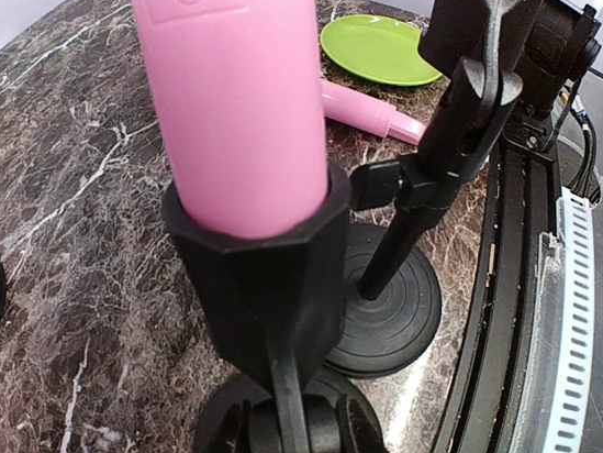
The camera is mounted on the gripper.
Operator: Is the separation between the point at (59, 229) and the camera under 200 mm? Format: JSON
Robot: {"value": false}
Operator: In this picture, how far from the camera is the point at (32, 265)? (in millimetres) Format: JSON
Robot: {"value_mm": 251}
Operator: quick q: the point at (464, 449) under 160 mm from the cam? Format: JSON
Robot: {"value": false}
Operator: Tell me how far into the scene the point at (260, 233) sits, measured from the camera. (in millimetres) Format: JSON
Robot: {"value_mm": 62}
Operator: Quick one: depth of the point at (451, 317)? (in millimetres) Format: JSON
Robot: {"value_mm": 255}
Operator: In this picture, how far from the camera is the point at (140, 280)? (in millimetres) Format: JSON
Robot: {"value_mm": 254}
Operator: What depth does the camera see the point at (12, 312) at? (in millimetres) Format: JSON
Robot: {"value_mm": 229}
